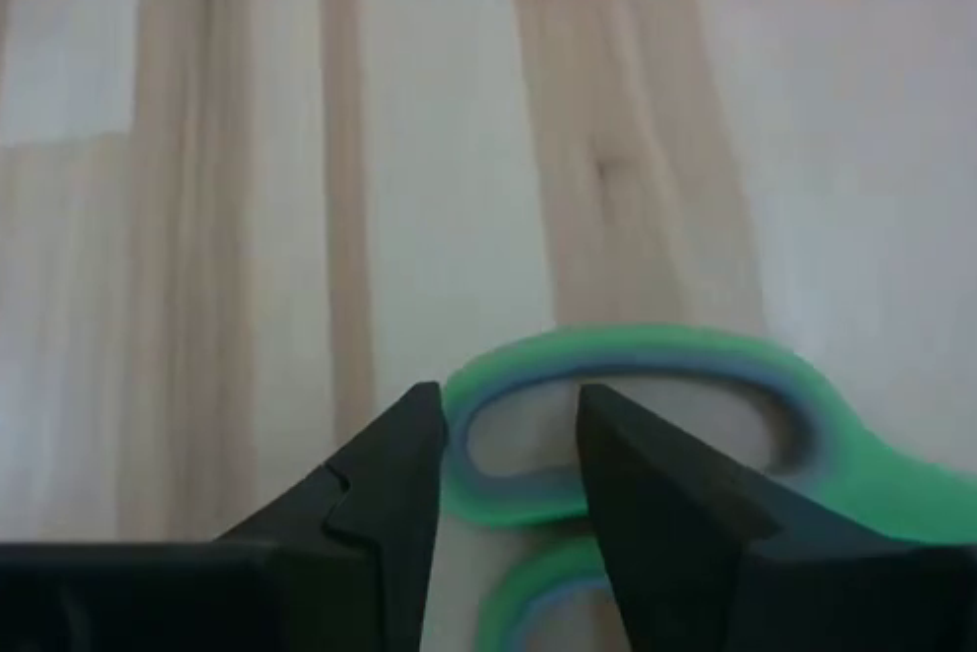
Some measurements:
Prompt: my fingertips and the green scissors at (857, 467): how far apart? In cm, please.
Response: 6.0 centimeters.

